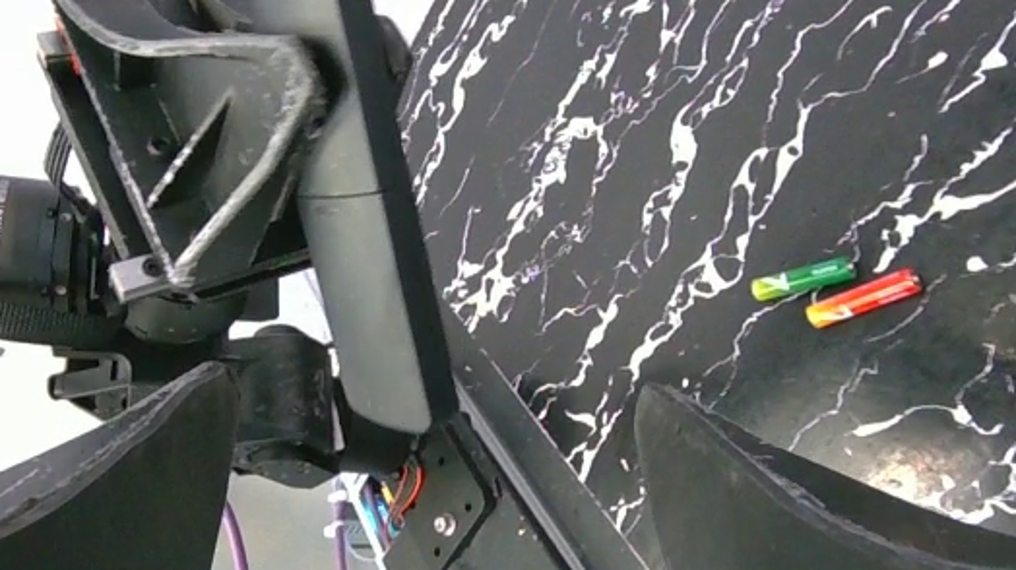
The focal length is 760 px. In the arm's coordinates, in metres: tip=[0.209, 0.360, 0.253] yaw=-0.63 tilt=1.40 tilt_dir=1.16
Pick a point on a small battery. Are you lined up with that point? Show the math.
Small battery: pixel (805, 280)
Going straight down, the gripper lands at: (926, 516)
Offset right in the image ≈ -0.018 m
Offset up in the image ≈ 0.102 m
Image right, in the arm's axes = (cos(yaw), sin(yaw)) = (cos(-0.63), sin(-0.63)) = (0.808, -0.589)
Image up, in the arm's axes = (-sin(yaw), cos(yaw)) = (0.589, 0.808)
Move = offset right * image right + offset up * image up = -0.018 * (0.808, -0.589) + 0.102 * (0.589, 0.808) = (0.046, 0.093) m
Target = tip + move = (0.209, 0.360) + (0.046, 0.093) = (0.255, 0.453) m
Distance to move = sqrt(0.046^2 + 0.093^2) = 0.104 m
Lined up (within 0.02 m)? 0.104 >= 0.02, so no
